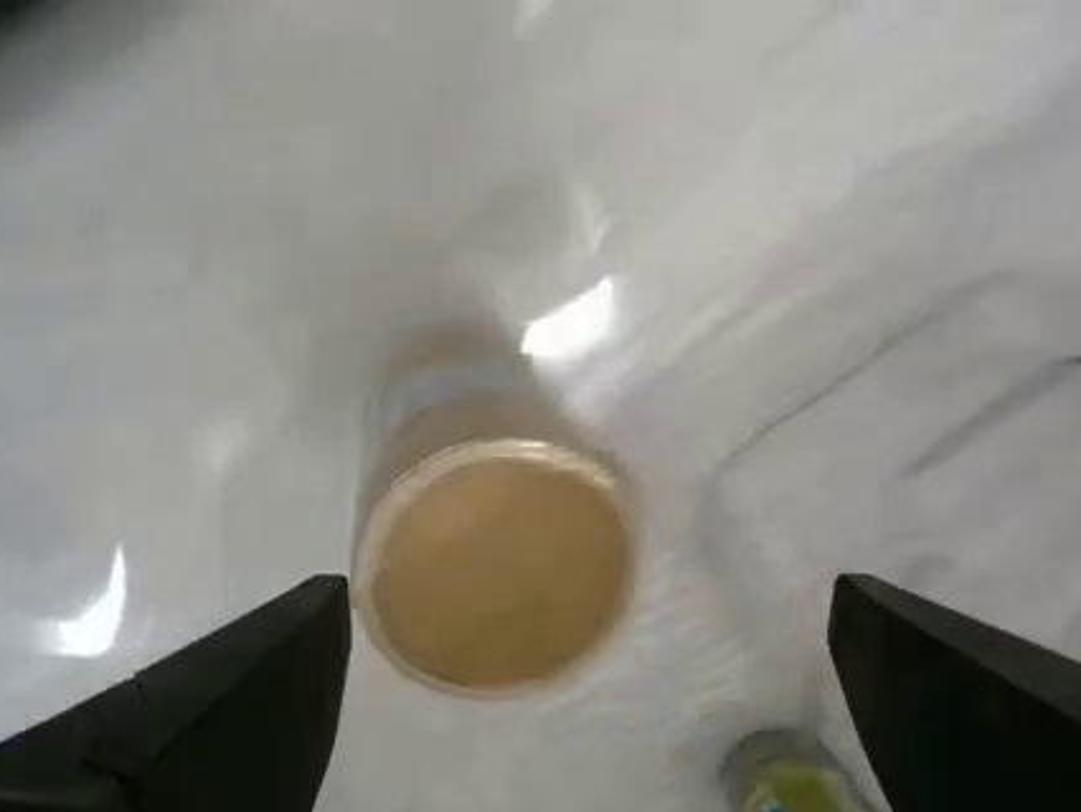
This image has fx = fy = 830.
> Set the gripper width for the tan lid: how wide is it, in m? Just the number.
0.054
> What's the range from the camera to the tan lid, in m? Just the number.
0.162
